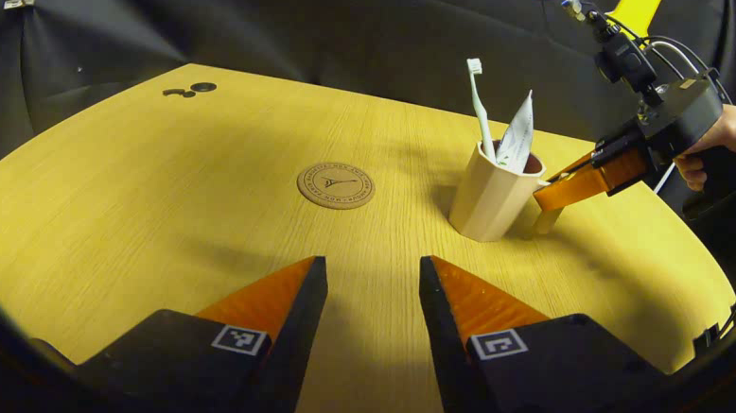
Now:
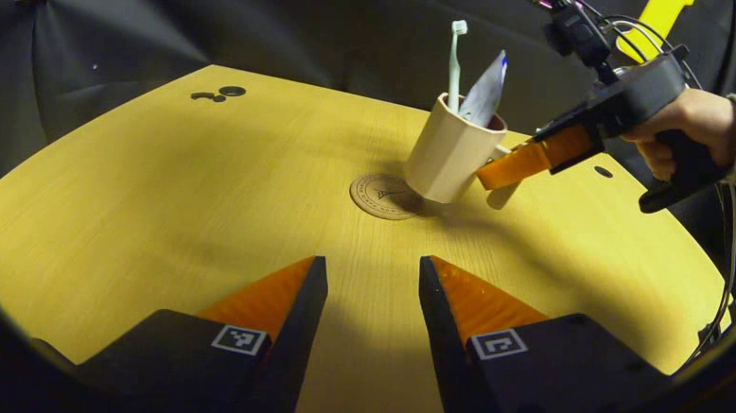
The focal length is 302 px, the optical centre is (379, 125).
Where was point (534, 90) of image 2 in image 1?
[512, 76]
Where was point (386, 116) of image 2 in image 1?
[356, 107]
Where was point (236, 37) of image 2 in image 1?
[209, 35]
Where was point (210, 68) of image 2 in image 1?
[187, 66]
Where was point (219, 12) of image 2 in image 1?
[193, 12]
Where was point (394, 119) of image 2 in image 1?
[366, 110]
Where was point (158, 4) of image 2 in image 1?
[136, 7]
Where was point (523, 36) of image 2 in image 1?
[490, 18]
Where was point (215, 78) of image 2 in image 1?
[188, 76]
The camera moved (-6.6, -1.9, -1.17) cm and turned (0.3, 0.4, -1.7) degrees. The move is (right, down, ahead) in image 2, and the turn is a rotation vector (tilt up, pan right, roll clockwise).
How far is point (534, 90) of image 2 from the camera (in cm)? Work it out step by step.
Match in image 1: (512, 76)
Lens distortion: too large to triangulate
Estimated depth ≈ 62.4 cm
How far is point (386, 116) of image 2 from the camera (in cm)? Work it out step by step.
Match in image 1: (356, 107)
Lens distortion: small
Corrected for the turn = (356, 107) rotated by (-0.3, -0.4, 1.7) degrees = (354, 108)
Shift in x = 354 - 386 = -32 px
Pixels from centre = 354 - 379 = -25 px
Depth = (focal length × move right - pixels from centre × move ahead) / shift = (302 × (-6.6) - (-25) × (-1.17)) / (-32) = (-1993.2 - 29.25) / (-32) = -2022.45 / (-32) = 63.2 cm
